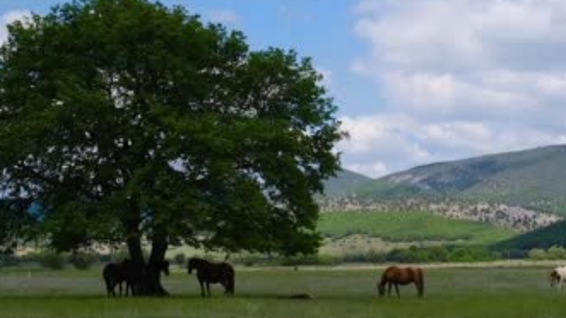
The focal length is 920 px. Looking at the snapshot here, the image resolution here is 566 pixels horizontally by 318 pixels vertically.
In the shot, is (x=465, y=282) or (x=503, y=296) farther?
(x=465, y=282)

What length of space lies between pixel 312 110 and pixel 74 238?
45.8ft

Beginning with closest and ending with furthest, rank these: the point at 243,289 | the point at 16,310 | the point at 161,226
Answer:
the point at 16,310
the point at 161,226
the point at 243,289

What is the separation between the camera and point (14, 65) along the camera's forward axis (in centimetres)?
4725

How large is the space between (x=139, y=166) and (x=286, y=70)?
944 centimetres

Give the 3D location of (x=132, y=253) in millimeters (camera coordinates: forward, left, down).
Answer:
(50128, 7931, 5028)

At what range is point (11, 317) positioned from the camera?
3089cm

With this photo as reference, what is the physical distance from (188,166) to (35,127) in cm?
734

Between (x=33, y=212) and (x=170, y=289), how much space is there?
19360 millimetres

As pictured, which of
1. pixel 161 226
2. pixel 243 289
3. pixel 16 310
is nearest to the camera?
pixel 16 310

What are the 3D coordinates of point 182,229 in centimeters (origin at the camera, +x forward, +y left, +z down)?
(4489, 478, 339)

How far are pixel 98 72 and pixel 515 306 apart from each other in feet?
77.3

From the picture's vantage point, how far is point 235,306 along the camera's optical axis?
122 feet

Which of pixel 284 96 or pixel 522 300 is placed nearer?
pixel 522 300

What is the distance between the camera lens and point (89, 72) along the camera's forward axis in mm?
46317

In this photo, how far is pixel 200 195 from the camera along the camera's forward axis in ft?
147

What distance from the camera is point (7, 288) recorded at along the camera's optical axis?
229ft

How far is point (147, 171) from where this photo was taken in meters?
44.5

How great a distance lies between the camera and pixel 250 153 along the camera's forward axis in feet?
150

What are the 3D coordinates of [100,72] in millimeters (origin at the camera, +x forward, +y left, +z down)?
(46684, 8991, -4278)

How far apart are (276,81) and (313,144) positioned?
3976 millimetres

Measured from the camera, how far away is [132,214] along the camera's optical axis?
45.2 meters

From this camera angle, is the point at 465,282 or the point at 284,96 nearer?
the point at 284,96
